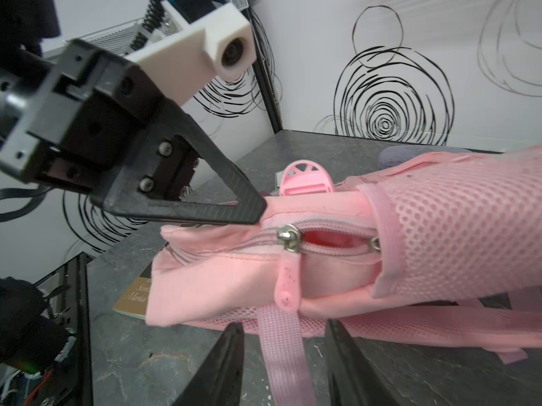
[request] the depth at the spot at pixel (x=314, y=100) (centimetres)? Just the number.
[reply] 73.4
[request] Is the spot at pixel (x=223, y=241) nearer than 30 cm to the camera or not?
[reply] yep
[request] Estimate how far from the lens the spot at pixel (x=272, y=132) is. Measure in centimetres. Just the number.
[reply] 91.8
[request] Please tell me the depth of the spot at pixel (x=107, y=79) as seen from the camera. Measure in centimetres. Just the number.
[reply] 10.4
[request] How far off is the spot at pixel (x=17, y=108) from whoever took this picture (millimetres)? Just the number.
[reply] 126
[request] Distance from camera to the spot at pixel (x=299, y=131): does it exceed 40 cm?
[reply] yep
